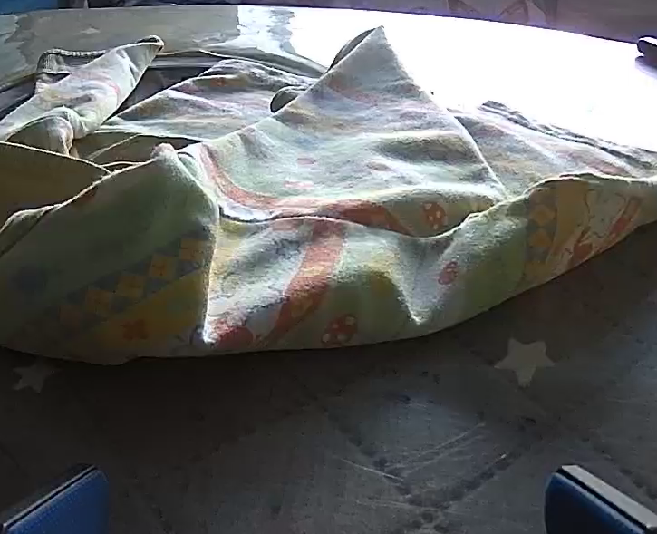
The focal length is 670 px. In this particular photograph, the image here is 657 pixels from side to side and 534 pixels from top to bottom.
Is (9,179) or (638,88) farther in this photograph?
(638,88)

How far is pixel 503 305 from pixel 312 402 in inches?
3.21

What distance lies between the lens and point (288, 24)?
59.7 centimetres

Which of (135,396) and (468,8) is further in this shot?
(468,8)

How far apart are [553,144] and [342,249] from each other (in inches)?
7.32

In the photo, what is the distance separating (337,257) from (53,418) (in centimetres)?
9.9

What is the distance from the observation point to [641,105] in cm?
45.8

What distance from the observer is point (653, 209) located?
10.25 inches

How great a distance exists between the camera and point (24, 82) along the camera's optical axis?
467mm

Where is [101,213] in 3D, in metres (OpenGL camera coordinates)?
(-0.062, 0.015, -0.175)

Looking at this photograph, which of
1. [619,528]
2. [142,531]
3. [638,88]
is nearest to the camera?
[619,528]

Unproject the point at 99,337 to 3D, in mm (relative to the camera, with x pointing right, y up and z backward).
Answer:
(-63, -19, -176)

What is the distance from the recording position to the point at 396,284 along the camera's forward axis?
210 mm

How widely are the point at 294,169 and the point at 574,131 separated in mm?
185

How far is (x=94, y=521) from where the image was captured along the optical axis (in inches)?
4.72

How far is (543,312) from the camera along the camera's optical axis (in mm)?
230

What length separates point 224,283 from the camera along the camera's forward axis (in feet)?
0.66

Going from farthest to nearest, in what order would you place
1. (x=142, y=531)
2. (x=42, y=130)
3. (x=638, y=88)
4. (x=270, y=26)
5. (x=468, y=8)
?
(x=468, y=8)
(x=270, y=26)
(x=638, y=88)
(x=42, y=130)
(x=142, y=531)

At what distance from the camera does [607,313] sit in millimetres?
232

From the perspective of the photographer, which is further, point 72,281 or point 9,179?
point 9,179

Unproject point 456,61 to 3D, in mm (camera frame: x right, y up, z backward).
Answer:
(101, 164, -511)

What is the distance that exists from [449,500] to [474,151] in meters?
0.18

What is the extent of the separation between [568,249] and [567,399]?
0.06 m
